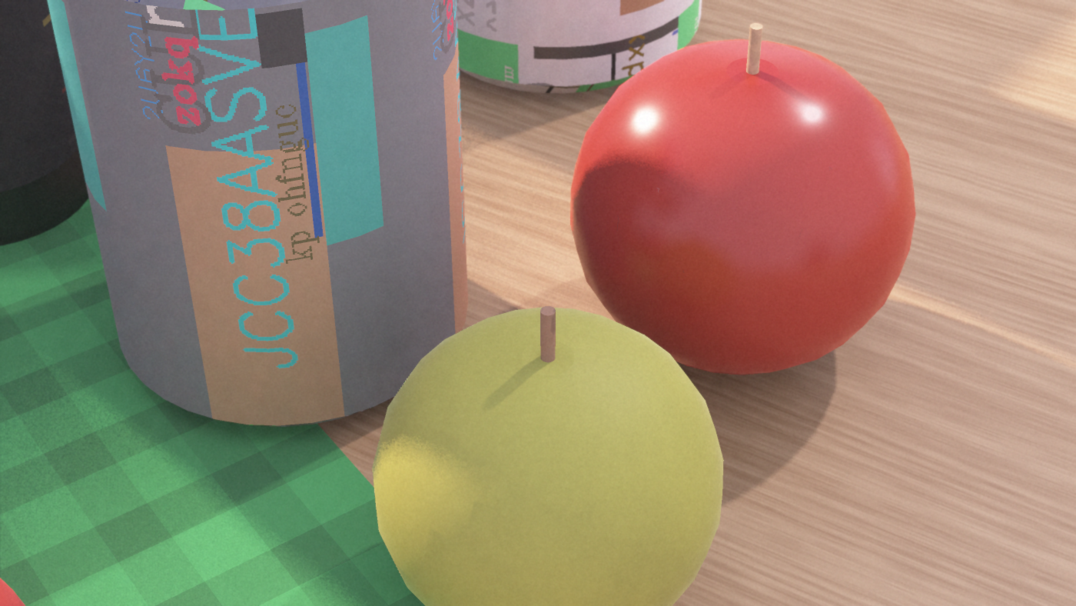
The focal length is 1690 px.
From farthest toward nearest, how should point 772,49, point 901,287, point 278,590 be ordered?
point 901,287 → point 772,49 → point 278,590

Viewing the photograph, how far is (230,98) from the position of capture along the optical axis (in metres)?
0.296

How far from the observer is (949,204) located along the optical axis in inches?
16.35

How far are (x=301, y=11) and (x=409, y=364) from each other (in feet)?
0.293

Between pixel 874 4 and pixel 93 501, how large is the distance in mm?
274

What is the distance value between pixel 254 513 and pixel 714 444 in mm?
98

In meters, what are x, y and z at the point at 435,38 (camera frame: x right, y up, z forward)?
(-0.019, 0.049, 0.315)

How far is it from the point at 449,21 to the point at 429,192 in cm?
3.4

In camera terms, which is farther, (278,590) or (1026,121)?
(1026,121)

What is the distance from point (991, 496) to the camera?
338mm

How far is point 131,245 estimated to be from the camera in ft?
1.076

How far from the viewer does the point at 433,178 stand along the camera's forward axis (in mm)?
331

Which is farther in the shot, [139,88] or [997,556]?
[997,556]

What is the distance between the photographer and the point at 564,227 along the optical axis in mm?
409

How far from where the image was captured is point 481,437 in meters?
0.275

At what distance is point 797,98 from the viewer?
1.088 ft

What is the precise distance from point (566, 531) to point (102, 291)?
6.42 inches

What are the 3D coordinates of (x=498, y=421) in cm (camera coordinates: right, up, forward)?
(-0.6, -1.9, 27.6)

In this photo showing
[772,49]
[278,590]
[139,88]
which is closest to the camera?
[139,88]

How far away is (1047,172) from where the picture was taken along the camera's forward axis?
16.75 inches

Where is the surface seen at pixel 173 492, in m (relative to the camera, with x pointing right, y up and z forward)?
(-0.073, -0.038, 0.340)

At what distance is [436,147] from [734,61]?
0.206 ft

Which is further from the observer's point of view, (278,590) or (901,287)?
(901,287)
